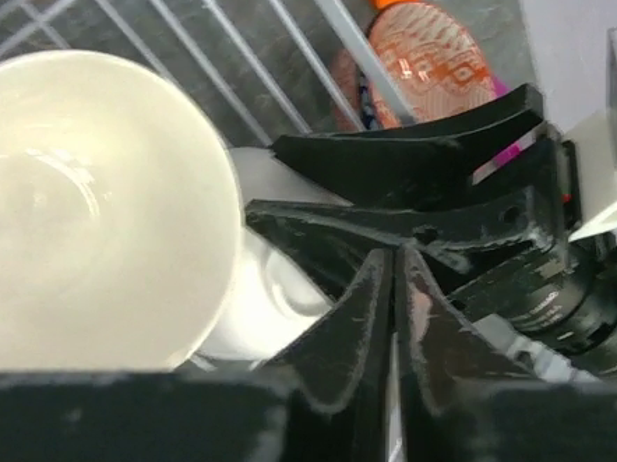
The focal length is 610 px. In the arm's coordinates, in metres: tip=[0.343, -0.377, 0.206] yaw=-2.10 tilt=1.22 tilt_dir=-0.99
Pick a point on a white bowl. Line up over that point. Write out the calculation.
White bowl: pixel (59, 217)
Going straight down, the gripper lands at: (108, 258)
Gap right in the picture ≈ -0.016 m
Gap up in the picture ≈ 0.016 m
Picture right, in the arm's axes = (cos(yaw), sin(yaw)) = (cos(-2.10), sin(-2.10)) = (-0.505, -0.863)
Picture up, in the arm's axes = (-sin(yaw), cos(yaw)) = (0.863, -0.505)
Move = gap right * picture right + gap up * picture up = -0.016 * (-0.505, -0.863) + 0.016 * (0.863, -0.505) = (0.022, 0.006) m
New position = tip + move = (0.343, -0.377) + (0.022, 0.006) = (0.365, -0.371) m
Length of the move = sqrt(0.022^2 + 0.006^2) = 0.023 m
Lined up before moving (within 0.02 m)? 0.023 >= 0.02, so no
